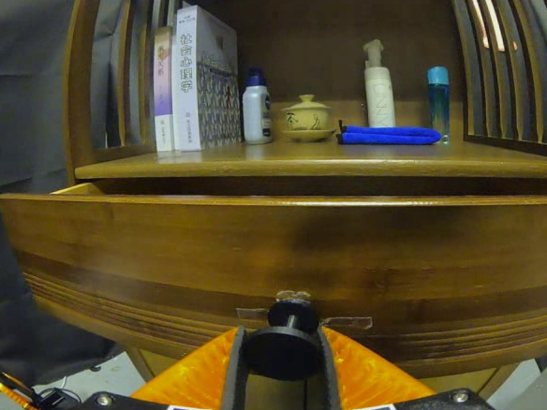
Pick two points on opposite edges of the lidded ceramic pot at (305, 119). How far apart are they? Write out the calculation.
Real size ~ 7.1 cm
Edge pixels: (284, 118), (330, 118)
Apparent size = 330 - 284 = 46 px
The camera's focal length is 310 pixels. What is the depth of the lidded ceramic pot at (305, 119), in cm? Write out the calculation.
Distance = focal length * real size / apparent size = 310 * 7.1 / 46 = 47.8 cm
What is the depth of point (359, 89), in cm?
53.1
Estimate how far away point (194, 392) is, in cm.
8.1
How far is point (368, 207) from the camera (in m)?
0.142
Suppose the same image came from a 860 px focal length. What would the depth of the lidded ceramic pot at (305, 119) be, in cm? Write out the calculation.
Distance = focal length * real size / apparent size = 860 * 7.1 / 46 = 132.7 cm
